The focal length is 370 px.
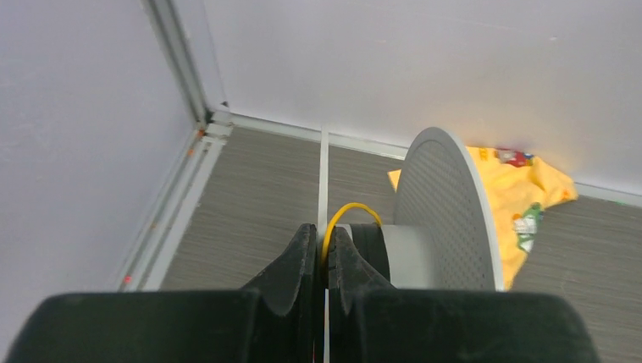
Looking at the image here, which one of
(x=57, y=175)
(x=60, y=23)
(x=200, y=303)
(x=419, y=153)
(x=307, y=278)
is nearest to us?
(x=200, y=303)

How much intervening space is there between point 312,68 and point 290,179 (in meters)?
0.171

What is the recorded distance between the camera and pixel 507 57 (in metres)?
0.454

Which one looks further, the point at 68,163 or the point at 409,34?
the point at 409,34

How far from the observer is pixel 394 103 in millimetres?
561

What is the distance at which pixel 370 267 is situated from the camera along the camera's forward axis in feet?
0.317

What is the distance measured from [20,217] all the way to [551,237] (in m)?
0.671

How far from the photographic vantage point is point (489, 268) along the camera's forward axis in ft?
0.435

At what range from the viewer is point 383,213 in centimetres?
55.4

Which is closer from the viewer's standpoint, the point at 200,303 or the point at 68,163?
the point at 200,303

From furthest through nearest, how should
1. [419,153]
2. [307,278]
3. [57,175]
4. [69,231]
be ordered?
[69,231]
[57,175]
[419,153]
[307,278]

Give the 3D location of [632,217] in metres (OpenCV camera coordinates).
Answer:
(0.491, 0.057, 0.562)

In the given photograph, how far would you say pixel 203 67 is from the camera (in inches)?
22.99

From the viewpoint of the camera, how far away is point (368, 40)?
48.0cm

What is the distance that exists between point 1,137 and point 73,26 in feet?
0.434

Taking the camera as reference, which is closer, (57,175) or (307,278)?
(307,278)

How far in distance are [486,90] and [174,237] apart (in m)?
0.486

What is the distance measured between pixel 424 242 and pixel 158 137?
49.6 centimetres

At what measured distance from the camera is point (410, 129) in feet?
1.966

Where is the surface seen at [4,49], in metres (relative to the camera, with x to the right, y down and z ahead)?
(-0.267, -0.112, 0.314)

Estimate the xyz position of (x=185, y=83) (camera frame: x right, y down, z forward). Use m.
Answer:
(-0.217, -0.157, 0.591)

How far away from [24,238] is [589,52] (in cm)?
65.1

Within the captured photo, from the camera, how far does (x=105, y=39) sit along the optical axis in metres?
0.420
